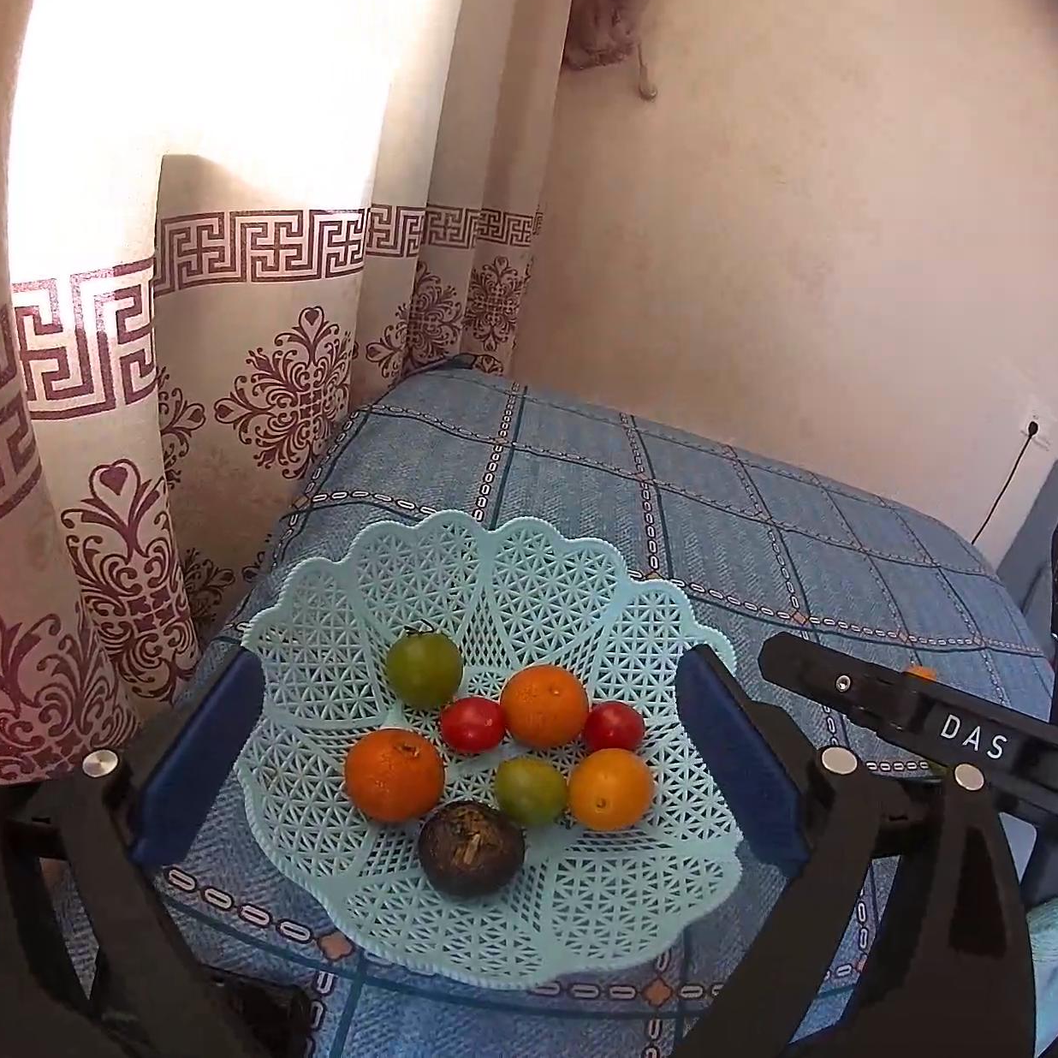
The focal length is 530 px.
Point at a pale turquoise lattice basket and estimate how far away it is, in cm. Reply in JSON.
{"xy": [386, 579], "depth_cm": 25.3}
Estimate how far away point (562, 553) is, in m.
0.275
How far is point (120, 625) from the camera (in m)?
0.195
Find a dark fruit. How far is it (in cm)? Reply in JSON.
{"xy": [472, 849], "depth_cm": 15.7}
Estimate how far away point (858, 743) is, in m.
0.243
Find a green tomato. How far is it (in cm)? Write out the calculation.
Location: (422, 669)
Endpoints: (383, 671), (462, 671)
Size in the image = 462 - 383 = 79 px
True size ≈ 3.5 cm
Depth = focal length × true size / size in the image = 530 × 3.5 / 79 = 23.5 cm
